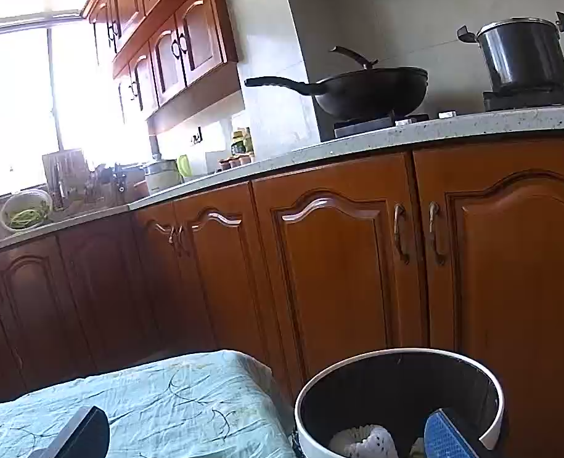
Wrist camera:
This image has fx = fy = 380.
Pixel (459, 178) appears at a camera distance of 583mm.
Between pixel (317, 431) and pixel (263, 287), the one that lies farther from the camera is pixel (263, 287).
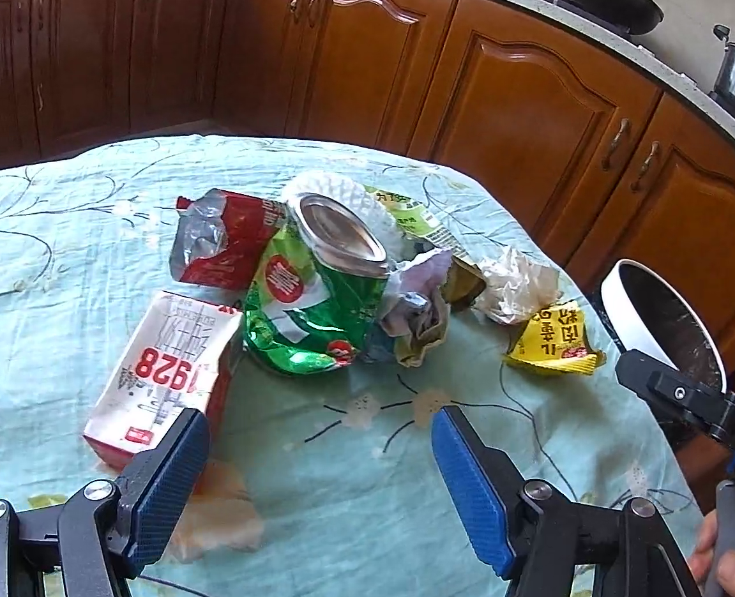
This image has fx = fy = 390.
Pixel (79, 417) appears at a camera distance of 141mm.
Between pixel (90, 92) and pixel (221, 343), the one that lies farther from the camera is pixel (90, 92).
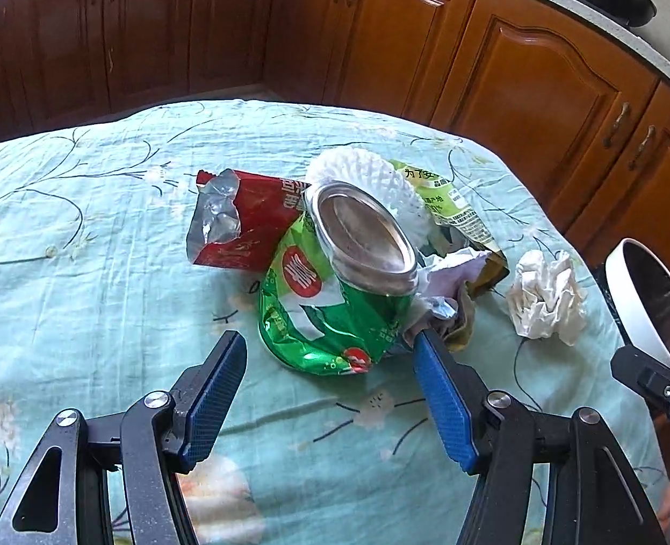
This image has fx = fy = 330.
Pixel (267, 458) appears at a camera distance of 130mm.
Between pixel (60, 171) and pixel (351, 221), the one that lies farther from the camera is pixel (60, 171).
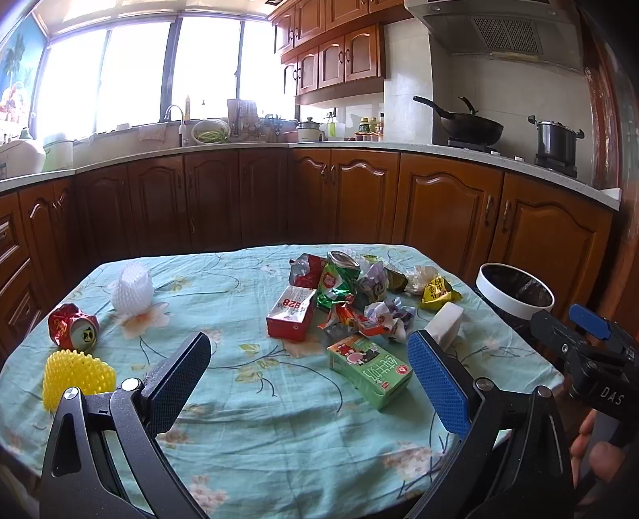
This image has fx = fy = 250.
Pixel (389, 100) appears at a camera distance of 1206mm.
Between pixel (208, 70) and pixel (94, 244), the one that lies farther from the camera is pixel (208, 70).
